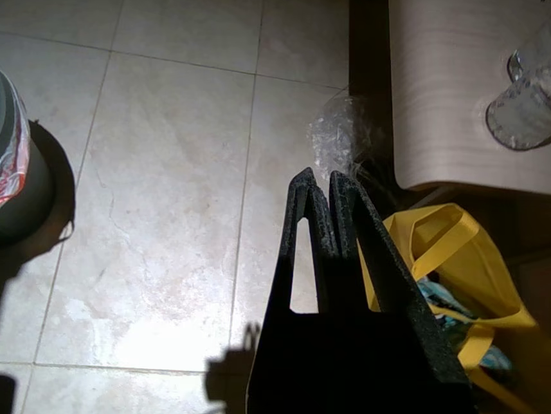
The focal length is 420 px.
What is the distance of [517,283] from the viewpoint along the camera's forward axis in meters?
0.824

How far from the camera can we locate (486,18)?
1.685ft

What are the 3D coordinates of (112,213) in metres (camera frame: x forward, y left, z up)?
(0.766, 0.296, -0.011)

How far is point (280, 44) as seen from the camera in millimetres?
934

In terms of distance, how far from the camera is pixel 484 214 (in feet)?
3.003

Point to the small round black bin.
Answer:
(10, 212)

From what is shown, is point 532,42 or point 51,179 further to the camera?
point 51,179

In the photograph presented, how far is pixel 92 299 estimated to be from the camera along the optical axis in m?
0.718

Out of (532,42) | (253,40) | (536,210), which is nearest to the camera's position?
(532,42)

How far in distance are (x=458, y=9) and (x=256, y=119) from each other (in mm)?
459

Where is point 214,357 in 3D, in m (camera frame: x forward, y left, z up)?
(0.721, 0.105, -0.260)

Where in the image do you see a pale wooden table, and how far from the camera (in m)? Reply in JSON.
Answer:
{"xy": [447, 96], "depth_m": 0.467}

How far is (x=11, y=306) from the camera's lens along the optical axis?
27.34 inches

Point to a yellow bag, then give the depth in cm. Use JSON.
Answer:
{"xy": [460, 257], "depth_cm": 51.5}

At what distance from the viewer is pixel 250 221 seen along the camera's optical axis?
2.642ft

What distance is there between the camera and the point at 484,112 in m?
0.468

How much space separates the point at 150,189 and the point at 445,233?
53.4 cm

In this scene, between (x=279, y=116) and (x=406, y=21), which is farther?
(x=279, y=116)

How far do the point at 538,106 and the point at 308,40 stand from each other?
2.141ft

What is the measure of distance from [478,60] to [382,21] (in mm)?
579
